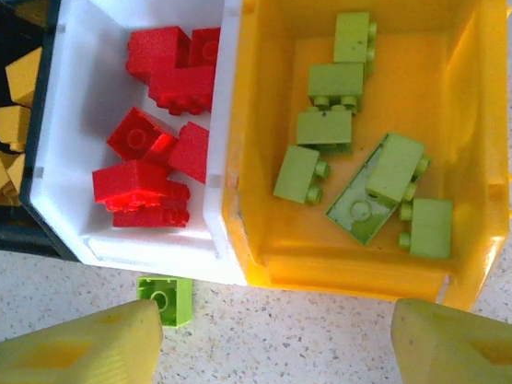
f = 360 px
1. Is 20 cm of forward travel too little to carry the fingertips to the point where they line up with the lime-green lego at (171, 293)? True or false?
false
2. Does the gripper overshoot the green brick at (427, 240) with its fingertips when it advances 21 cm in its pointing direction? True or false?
true
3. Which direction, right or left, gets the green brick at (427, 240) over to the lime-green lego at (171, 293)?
left
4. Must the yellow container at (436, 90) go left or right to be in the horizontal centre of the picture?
left
